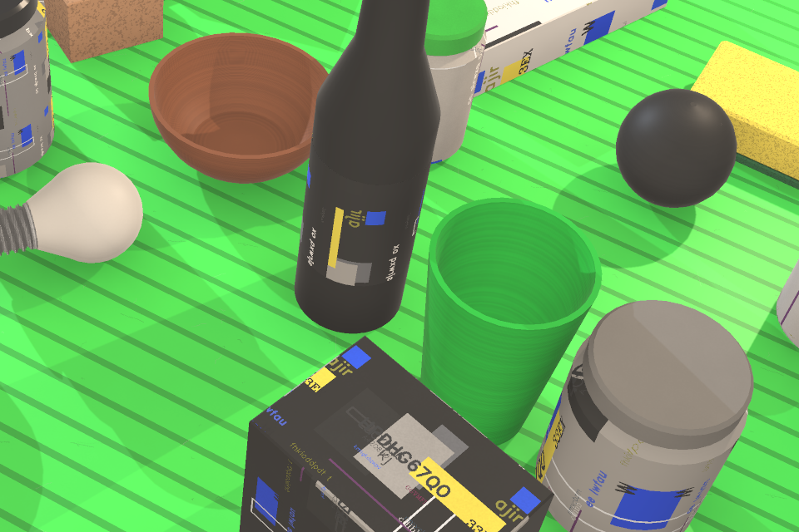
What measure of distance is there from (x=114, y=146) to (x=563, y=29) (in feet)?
0.991

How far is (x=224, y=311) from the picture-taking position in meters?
0.726

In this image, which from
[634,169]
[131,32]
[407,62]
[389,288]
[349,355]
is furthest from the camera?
[131,32]

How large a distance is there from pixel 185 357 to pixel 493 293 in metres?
0.164

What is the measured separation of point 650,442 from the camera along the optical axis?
590mm

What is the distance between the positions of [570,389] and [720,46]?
35.9 cm

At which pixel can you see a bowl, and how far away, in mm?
(237, 105), 823 mm

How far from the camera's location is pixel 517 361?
61.9cm

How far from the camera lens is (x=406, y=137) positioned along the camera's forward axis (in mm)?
625

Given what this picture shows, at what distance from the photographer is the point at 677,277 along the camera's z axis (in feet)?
2.586

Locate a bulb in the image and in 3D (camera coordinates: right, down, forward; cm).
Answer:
(76,215), at (-16.7, -2.6, 69.7)

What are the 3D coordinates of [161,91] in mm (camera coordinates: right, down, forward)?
(-138, -102, 785)

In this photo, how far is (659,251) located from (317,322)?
215 millimetres

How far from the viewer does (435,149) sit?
2.642 ft

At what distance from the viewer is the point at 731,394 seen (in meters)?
0.599

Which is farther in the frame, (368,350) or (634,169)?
(634,169)

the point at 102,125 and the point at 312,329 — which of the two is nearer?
the point at 312,329

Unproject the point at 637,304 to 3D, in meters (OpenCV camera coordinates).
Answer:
(0.111, 0.018, 0.626)

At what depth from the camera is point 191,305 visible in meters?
0.726
